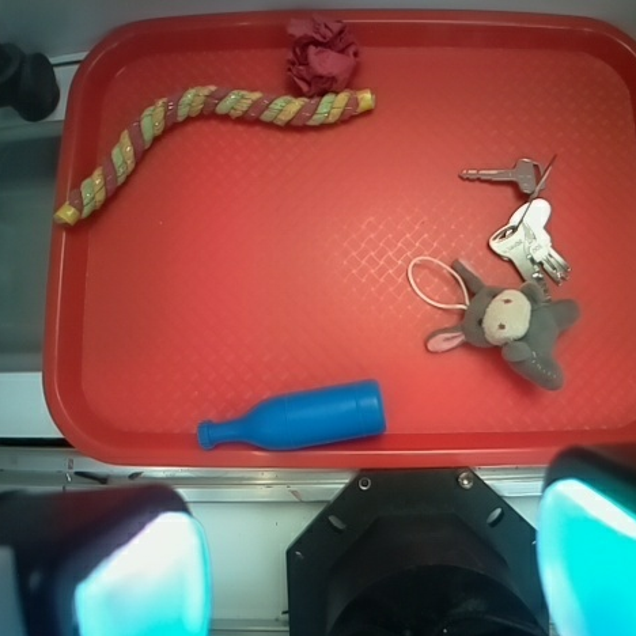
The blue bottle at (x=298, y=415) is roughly 3.2 cm across.
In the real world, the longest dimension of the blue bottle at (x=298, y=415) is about 11.0 cm.
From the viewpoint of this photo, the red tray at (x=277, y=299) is 28.1 cm away.
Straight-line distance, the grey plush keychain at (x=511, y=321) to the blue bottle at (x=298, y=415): 13.3 cm.
